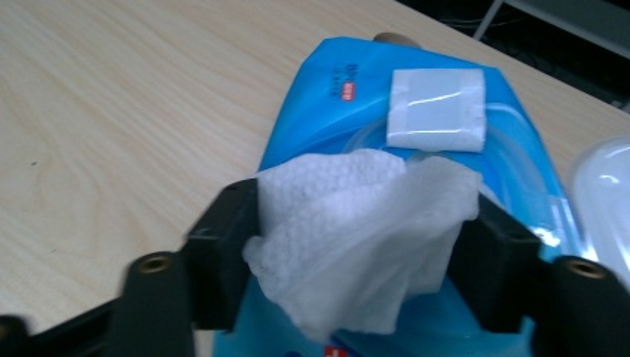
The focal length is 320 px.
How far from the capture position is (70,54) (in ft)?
0.724

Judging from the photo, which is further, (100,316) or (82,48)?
(82,48)

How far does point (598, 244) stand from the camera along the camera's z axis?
0.652ft

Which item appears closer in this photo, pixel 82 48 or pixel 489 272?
pixel 489 272

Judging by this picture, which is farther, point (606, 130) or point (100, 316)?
point (606, 130)

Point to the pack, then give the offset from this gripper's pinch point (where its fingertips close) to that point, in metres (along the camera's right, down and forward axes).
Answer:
[335,104], offset (0.000, -0.040, 0.033)

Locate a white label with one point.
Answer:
(436,109)

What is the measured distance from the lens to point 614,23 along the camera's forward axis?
1.272m

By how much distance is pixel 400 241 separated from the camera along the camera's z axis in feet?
0.238

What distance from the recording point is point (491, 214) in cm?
7.7

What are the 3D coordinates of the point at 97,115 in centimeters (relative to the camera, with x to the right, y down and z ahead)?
(-13.1, -3.8, 19.4)

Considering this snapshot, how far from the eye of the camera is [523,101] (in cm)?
27.5

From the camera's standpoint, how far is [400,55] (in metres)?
0.159

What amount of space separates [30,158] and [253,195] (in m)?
0.155

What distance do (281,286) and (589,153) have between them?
283 mm

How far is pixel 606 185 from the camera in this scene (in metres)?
0.228

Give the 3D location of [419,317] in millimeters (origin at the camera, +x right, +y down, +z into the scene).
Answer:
(30, 40, 92)

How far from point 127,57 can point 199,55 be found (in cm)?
4.9

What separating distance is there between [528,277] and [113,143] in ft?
0.661
